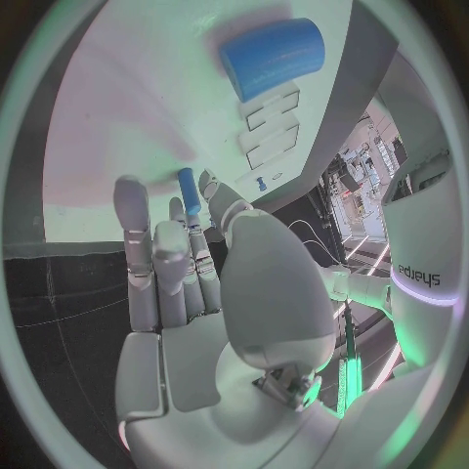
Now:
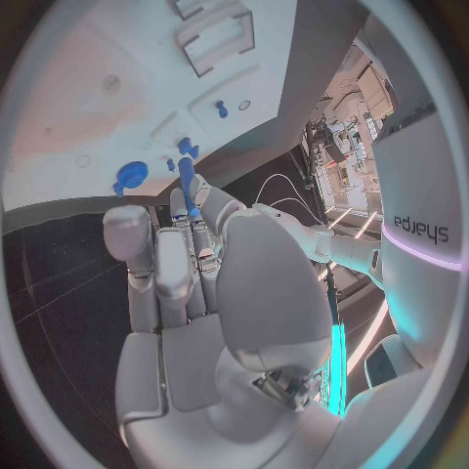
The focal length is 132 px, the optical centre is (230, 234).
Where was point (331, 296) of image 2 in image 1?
[349, 331]
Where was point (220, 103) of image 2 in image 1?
[260, 178]
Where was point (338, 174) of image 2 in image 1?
[353, 203]
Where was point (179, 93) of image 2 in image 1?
[230, 175]
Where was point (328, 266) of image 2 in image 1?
[346, 302]
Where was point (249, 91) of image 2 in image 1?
[282, 165]
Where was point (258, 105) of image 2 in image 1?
[287, 172]
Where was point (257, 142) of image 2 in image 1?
[281, 194]
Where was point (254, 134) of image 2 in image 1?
[280, 190]
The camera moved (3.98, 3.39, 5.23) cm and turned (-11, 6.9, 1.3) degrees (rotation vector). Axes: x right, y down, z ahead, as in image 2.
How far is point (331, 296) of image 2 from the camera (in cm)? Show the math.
In image 1: (349, 331)
Lens distortion: too large to triangulate
Depth ≈ 53.2 cm
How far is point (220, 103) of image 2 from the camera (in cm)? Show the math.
In image 1: (260, 178)
Lens distortion: too large to triangulate
Depth ≈ 16.5 cm
